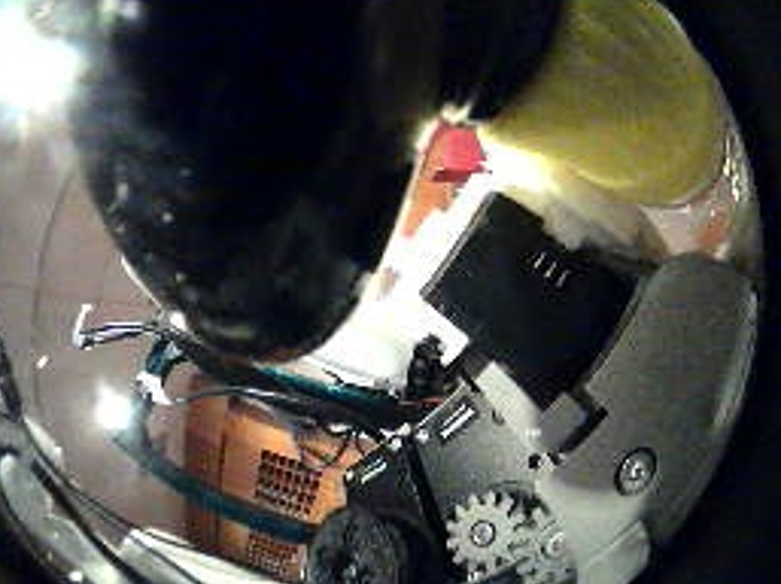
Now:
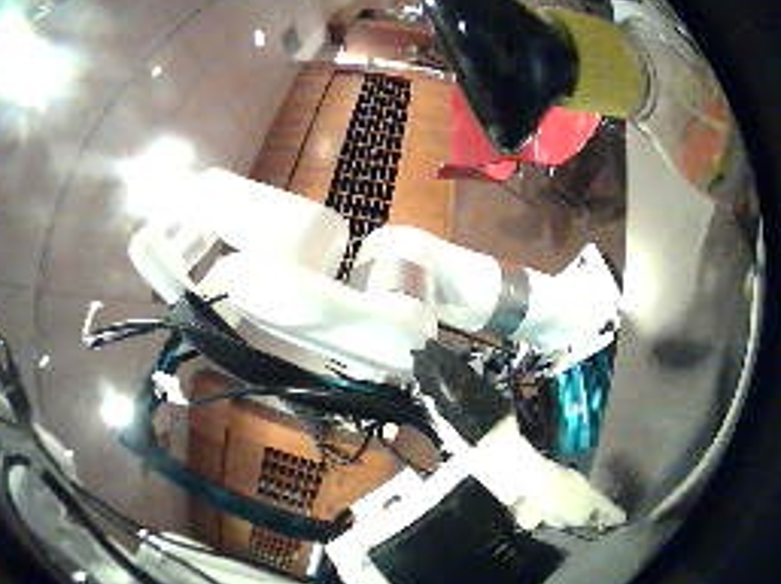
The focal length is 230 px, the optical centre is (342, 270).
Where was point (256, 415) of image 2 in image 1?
[253, 419]
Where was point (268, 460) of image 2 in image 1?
[265, 464]
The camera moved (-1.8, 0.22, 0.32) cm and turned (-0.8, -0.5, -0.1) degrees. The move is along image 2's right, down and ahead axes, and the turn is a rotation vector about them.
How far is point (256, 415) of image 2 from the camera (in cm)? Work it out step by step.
Match in image 1: (253, 419)
Lens distortion: too large to triangulate
Depth by eye ≈ 252.1 cm
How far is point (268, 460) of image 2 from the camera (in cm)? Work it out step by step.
Match in image 1: (265, 464)
Lens distortion: too large to triangulate
Depth by eye ≈ 237.9 cm
